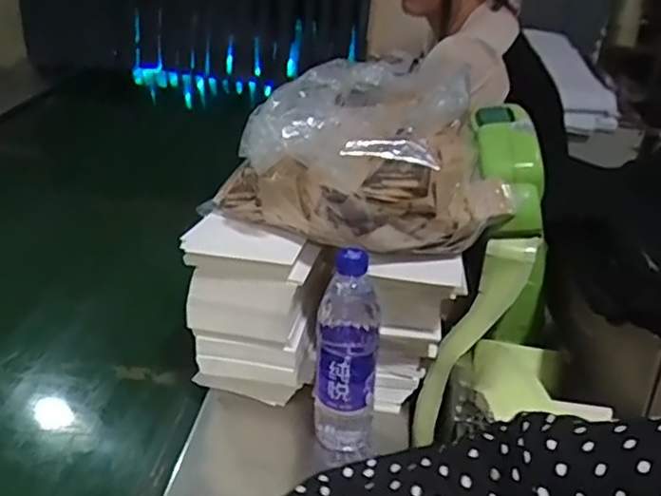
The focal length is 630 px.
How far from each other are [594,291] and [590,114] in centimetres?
116.7

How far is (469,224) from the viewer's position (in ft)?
2.103

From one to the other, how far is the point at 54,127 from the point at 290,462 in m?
1.754

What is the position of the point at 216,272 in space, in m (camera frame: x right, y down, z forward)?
(-0.118, 0.025, 0.652)

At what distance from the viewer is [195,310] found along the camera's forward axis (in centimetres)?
68.0

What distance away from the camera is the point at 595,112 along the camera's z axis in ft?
5.212

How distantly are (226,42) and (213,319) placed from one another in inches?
50.11

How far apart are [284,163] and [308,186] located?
0.120ft

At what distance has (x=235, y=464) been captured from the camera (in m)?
0.750

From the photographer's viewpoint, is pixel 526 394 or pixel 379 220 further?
pixel 379 220

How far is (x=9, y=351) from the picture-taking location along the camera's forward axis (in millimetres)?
855

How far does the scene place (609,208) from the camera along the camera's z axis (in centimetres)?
67.5

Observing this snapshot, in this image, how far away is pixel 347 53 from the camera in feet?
6.100

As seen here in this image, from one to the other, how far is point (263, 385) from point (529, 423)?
1.444ft

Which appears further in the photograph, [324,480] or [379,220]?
[379,220]

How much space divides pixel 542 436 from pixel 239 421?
0.487m

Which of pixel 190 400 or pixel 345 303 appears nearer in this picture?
pixel 345 303

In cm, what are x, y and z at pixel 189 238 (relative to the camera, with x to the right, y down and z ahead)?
(-14.7, -1.0, 66.1)

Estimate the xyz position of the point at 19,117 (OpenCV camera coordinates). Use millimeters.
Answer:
(-1019, -428, 2078)

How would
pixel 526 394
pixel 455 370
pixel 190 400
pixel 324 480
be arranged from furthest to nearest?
pixel 190 400 > pixel 455 370 > pixel 526 394 > pixel 324 480

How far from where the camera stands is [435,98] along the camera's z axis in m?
0.690

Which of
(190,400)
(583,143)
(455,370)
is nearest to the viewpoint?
(455,370)

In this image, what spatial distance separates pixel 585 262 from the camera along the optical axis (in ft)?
2.282
